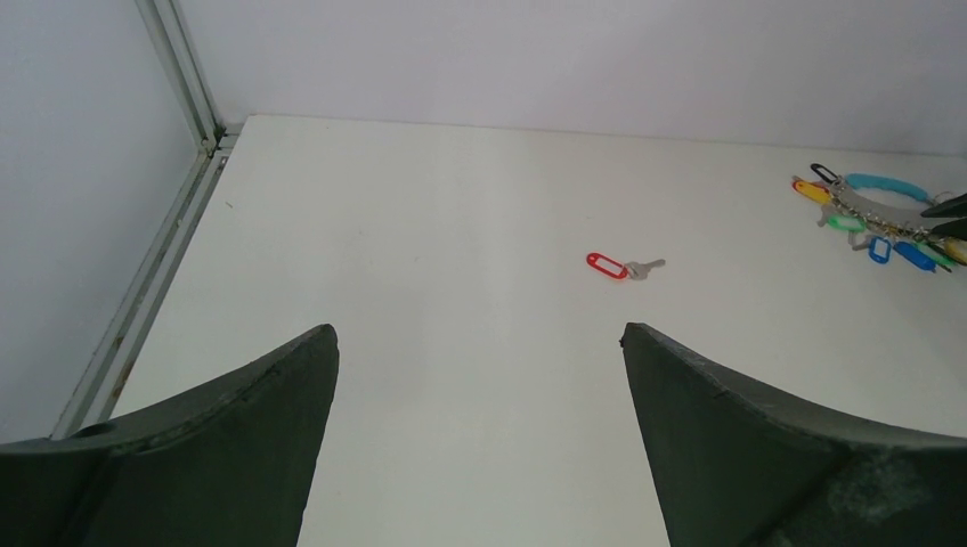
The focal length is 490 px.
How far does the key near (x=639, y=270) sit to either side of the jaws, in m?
0.174 m right or so.
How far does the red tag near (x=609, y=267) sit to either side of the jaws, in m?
0.139 m right or so.
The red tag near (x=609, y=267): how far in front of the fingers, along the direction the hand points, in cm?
Looks like 27.5 cm.
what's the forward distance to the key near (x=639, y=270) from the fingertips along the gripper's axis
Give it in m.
0.274 m from the fingertips.
